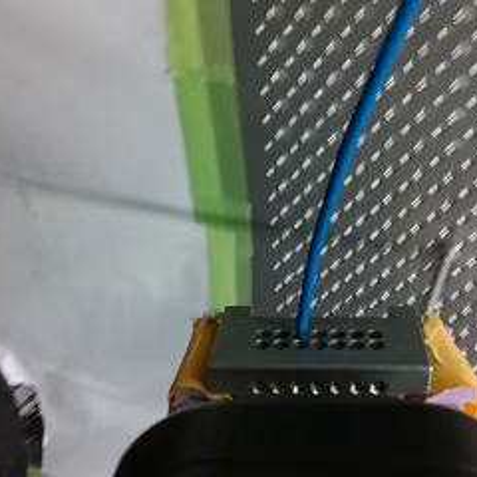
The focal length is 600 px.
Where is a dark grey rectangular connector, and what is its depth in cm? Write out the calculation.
Location: (360, 358)
Edge pixels: (211, 353), (426, 353)
Apparent span = 426 - 211 = 215 px
True span: about 4.1 cm
Distance from the camera = focal length * true span / apparent span = 600 * 4.1 / 215 = 11.4 cm
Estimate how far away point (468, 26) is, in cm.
35.1
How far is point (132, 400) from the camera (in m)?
0.642
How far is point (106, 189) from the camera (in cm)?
51.1
